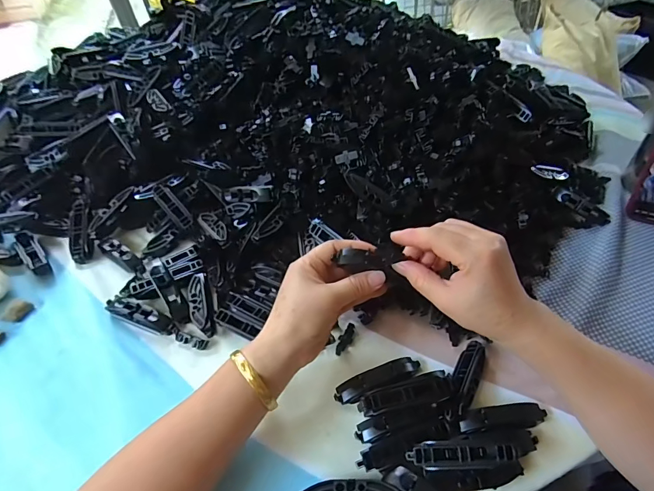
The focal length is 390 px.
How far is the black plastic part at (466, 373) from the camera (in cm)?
34.6
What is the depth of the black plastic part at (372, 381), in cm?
34.8
